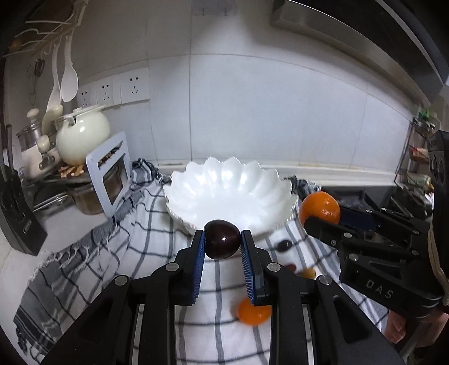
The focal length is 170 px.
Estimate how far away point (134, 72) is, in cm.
33.0
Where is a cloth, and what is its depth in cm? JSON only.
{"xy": [140, 253], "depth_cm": 28.9}
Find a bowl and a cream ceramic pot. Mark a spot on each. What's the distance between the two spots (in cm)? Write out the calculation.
Bowl: pixel (230, 191), depth ≈ 45.6 cm
Cream ceramic pot: pixel (81, 134), depth ≈ 27.3 cm
Offset in the image plane ≈ 35.5 cm
Depth offset = 45.6 − 27.3 = 18.3 cm
Distance = √(offset in the image plane² + depth offset²) = √(35.5² + 18.3²) = 39.9 cm
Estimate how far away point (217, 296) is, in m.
0.232
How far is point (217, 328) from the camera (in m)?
0.187
